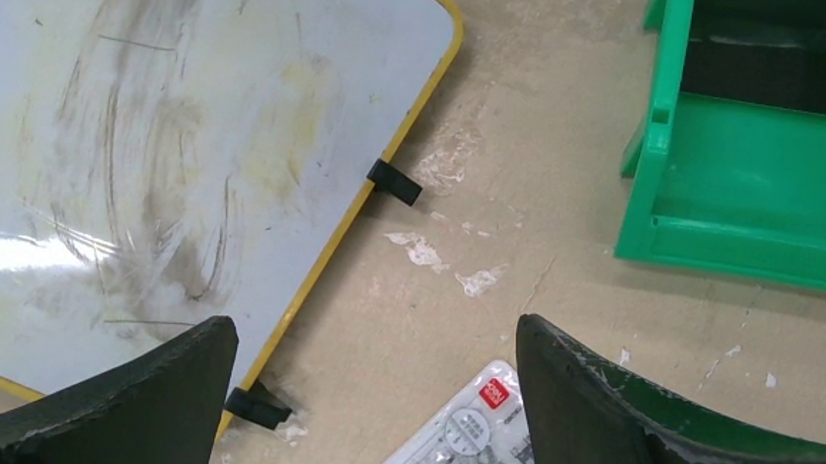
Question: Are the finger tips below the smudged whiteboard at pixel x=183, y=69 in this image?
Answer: yes

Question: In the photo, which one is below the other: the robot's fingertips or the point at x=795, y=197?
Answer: the robot's fingertips

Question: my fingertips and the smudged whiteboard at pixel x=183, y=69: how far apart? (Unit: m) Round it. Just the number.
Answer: 0.20

